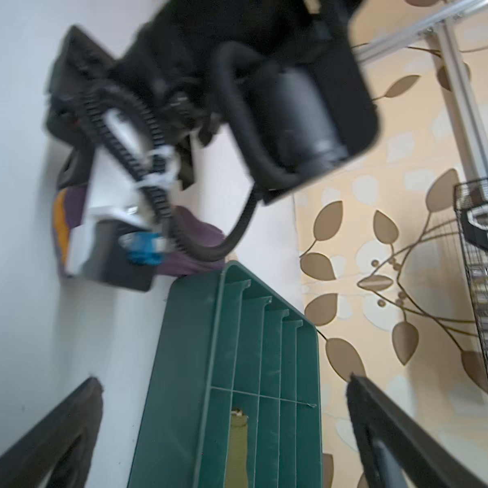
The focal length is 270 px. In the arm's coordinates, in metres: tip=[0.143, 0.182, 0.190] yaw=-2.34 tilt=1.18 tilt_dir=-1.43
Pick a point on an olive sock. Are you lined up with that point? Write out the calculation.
Olive sock: pixel (238, 452)
Spot straight below the gripper: (4, 371)
Gap right in the picture ~ 0.194 m
Gap up in the picture ~ -0.081 m
Picture right, in the arm's axes = (cos(yaw), sin(yaw)) = (cos(-2.34), sin(-2.34)) = (-0.696, -0.718)
Picture up, in the arm's axes = (-sin(yaw), cos(yaw)) = (0.718, -0.696)
Move = gap right * picture right + gap up * picture up = 0.194 * (-0.696, -0.718) + (-0.081) * (0.718, -0.696) = (-0.193, -0.083) m
Goal = tip + move = (0.143, 0.182) + (-0.193, -0.083) = (-0.050, 0.099) m
Distance to move = sqrt((-0.193)**2 + (-0.083)**2) = 0.210 m
Lined up (within 0.02 m)? 0.210 >= 0.02, so no
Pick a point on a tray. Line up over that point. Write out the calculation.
Tray: pixel (185, 338)
Spot straight below the gripper: (4, 371)
Gap right in the picture ~ 0.133 m
Gap up in the picture ~ 0.021 m
Picture right, in the arm's axes = (cos(yaw), sin(yaw)) = (cos(-2.34), sin(-2.34)) = (-0.696, -0.718)
Picture up, in the arm's axes = (-sin(yaw), cos(yaw)) = (0.718, -0.696)
Move = gap right * picture right + gap up * picture up = 0.133 * (-0.696, -0.718) + 0.021 * (0.718, -0.696) = (-0.077, -0.110) m
Goal = tip + move = (0.143, 0.182) + (-0.077, -0.110) = (0.066, 0.072) m
Distance to move = sqrt((-0.077)**2 + (-0.110)**2) = 0.134 m
Lined up before the move (within 0.02 m)? 0.134 >= 0.02, so no
